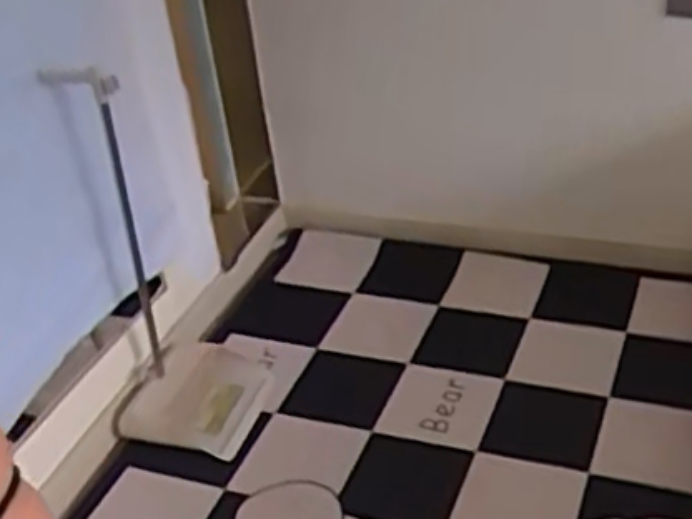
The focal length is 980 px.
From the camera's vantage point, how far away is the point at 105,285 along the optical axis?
2.032 metres

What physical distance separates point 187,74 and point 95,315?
0.557 m

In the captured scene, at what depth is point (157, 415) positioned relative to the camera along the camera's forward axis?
2.025 meters

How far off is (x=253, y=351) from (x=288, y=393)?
14.1 cm

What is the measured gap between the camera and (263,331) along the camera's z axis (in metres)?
2.255

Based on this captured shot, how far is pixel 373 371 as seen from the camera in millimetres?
2117

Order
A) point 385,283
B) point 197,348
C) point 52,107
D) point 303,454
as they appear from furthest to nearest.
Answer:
point 385,283
point 197,348
point 303,454
point 52,107

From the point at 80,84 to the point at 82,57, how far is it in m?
0.046

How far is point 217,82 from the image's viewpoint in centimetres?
240.1

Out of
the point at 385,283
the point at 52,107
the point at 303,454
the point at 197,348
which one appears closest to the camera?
the point at 52,107

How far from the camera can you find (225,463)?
1963mm

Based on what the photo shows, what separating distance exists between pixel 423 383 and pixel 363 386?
0.428 feet

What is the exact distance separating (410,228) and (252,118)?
1.593ft

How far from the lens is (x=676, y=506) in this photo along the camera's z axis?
1676 mm

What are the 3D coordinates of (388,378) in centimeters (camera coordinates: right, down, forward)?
(9.1, 25.5, 210.5)

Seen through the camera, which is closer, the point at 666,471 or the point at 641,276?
the point at 666,471

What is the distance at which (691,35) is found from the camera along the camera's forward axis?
6.570ft

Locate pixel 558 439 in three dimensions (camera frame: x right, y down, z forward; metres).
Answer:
(0.413, 0.352, 1.901)

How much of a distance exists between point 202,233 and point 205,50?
42.9 cm

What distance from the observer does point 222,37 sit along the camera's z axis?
2388 millimetres

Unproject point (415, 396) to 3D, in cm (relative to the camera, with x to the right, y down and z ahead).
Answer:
(14.3, 28.4, 203.0)

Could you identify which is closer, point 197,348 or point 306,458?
point 306,458
